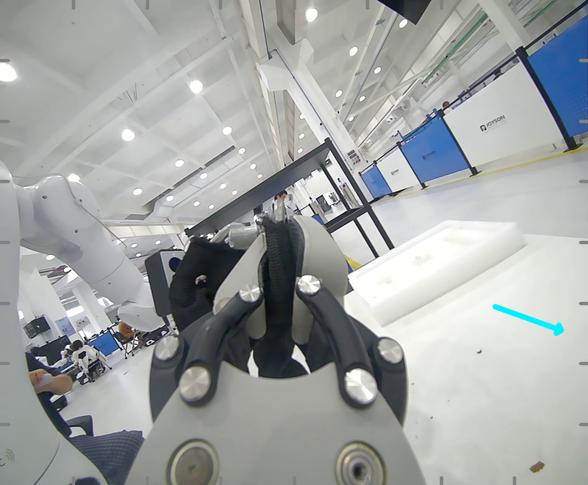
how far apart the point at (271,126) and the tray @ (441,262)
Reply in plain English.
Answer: The tray @ (441,262) lies at a distance from the point at (271,126) of about 6.42 m.
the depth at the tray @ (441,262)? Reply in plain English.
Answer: From where the picture was taken, the tray @ (441,262) is about 0.39 m away.
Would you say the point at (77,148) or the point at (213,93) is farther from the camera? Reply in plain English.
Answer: In terms of distance to the camera, between the point at (77,148) and the point at (213,93) the larger belongs to the point at (213,93).
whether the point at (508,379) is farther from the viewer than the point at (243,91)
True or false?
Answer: False
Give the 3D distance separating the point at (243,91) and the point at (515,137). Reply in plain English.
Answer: The distance of the point at (243,91) from the point at (515,137) is about 4.84 m.
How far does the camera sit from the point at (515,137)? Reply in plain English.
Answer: The scene depth at the point at (515,137) is 2.30 m.
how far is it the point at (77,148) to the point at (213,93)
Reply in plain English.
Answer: The distance from the point at (77,148) to the point at (213,93) is 2.67 m.
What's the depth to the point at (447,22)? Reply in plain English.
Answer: The estimated depth of the point at (447,22) from the camera is 4.14 m.
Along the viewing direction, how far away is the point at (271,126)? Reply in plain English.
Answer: The range from the camera to the point at (271,126) is 5.99 m.
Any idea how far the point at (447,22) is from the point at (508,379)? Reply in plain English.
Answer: The segment joining the point at (447,22) and the point at (508,379) has a length of 7.01 m.
